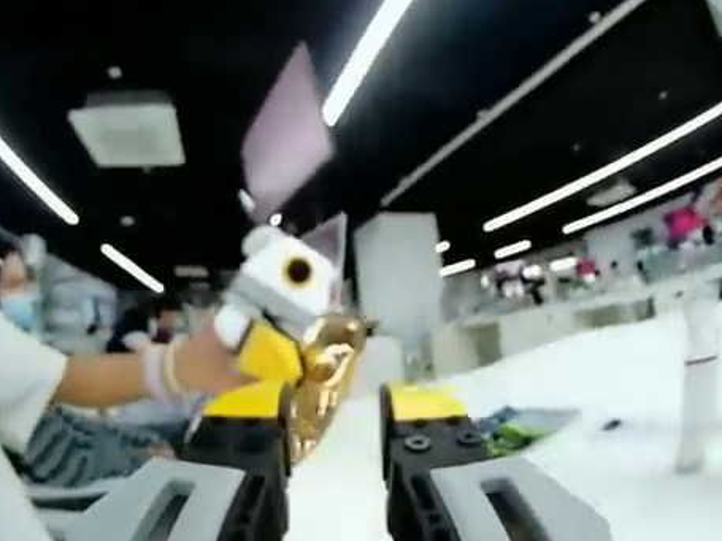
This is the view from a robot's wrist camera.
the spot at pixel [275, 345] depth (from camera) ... 17.3 cm
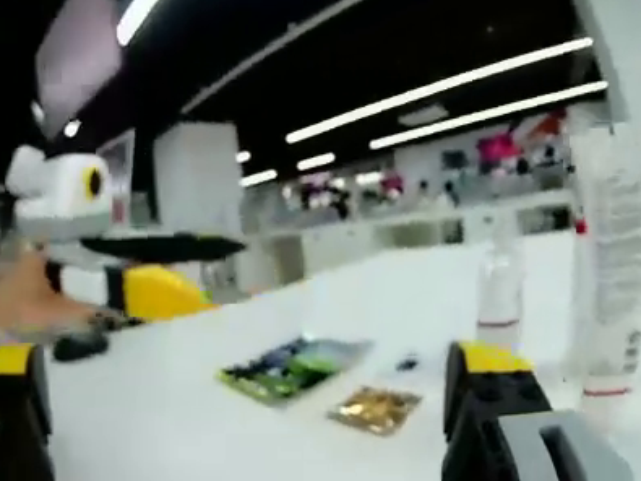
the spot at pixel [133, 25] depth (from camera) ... 195.7 cm
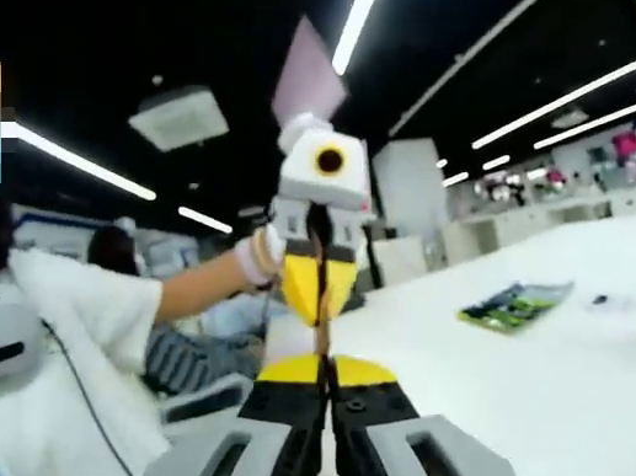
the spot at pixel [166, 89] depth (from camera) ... 197.6 cm
